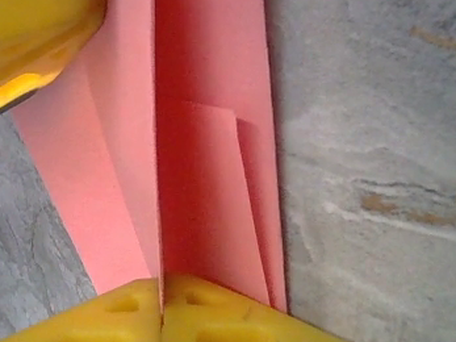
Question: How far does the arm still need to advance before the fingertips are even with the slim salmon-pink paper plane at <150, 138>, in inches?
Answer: 0.4

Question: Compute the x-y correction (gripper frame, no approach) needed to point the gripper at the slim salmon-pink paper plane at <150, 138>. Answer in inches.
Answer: left by 0.1, up by 1.1

